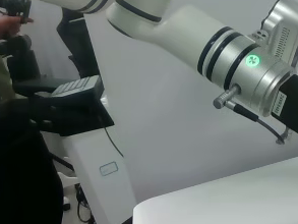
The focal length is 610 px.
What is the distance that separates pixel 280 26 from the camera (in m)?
0.616

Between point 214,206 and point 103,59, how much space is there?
0.254m

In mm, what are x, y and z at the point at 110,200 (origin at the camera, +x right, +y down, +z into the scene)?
(-114, 264, 1899)

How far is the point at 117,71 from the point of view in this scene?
0.851m

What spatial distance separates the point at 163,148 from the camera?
34.21 inches

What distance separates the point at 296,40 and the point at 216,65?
0.302 feet

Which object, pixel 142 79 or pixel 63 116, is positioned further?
pixel 63 116

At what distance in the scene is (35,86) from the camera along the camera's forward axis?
2.167 metres

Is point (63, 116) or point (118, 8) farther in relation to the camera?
point (63, 116)

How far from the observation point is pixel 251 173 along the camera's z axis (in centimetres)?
83.6

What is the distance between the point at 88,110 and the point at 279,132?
3.459 ft

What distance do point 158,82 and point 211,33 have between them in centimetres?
24.9

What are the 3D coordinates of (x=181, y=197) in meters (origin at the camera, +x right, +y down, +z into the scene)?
(0.043, 0.113, 0.819)

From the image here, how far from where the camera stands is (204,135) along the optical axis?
0.863 meters

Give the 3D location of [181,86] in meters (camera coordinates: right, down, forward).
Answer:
(0.044, -0.036, 0.850)

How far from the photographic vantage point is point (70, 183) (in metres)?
3.035

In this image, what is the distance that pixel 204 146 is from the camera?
0.866m

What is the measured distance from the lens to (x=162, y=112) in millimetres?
859

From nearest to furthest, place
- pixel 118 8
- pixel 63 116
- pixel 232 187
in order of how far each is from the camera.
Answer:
pixel 118 8 → pixel 232 187 → pixel 63 116

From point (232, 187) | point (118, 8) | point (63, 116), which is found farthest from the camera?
point (63, 116)

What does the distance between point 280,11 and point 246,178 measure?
0.283 metres

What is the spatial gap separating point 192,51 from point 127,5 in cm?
8.8

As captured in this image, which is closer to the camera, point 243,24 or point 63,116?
point 243,24
